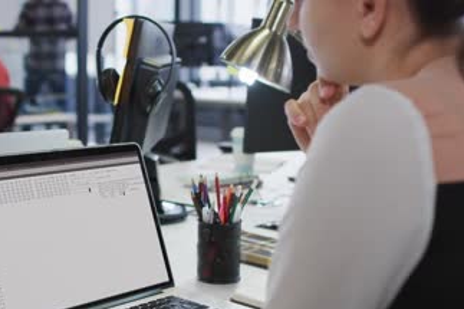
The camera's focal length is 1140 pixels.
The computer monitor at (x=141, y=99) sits 216 cm from the camera.
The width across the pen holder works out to 7 cm.
